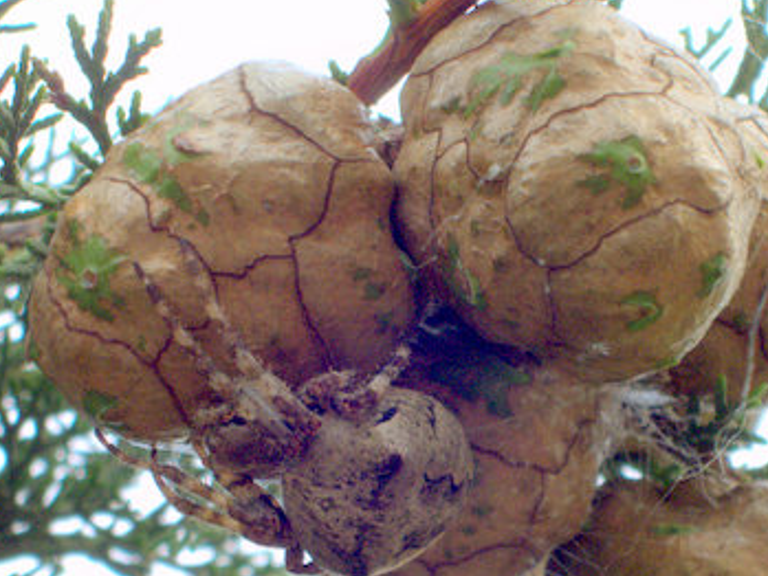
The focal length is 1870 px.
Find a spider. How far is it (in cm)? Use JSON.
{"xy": [315, 456], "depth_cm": 14.0}
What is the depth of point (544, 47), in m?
0.142
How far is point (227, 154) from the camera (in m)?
0.142
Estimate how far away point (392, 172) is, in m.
0.147
